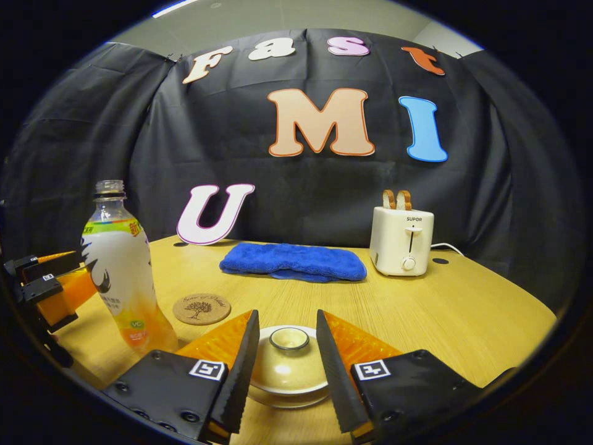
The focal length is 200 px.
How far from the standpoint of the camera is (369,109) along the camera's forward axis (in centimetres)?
57.5

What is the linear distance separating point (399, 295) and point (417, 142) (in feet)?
1.863

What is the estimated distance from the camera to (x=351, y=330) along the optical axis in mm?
103

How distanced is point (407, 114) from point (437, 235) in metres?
0.505

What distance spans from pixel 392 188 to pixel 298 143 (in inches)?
14.20

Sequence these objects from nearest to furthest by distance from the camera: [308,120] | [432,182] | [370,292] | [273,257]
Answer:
1. [370,292]
2. [273,257]
3. [432,182]
4. [308,120]

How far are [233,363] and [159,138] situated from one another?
1048mm

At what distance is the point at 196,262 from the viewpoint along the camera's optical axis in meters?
0.484

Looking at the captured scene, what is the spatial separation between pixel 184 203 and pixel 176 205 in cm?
5.0

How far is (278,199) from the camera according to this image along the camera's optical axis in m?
0.695

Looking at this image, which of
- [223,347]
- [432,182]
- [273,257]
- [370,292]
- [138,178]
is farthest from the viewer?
[138,178]

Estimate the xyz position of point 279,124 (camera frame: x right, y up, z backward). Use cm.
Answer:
(-5.8, 40.2, -64.2)

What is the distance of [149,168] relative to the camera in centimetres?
72.8

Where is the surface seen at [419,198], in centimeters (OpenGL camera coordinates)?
(41.2, 9.4, -57.2)

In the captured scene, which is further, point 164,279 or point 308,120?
point 308,120

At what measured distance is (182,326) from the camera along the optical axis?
205mm

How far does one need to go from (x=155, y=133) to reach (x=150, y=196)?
1.177 feet

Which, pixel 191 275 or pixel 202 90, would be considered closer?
pixel 191 275

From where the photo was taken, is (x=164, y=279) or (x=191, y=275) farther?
(x=191, y=275)

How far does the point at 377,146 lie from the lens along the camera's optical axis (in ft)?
1.934

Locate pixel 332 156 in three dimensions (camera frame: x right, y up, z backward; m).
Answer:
(0.122, 0.252, -0.628)

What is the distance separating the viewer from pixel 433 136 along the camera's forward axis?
0.524 meters

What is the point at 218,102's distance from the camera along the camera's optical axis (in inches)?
26.26
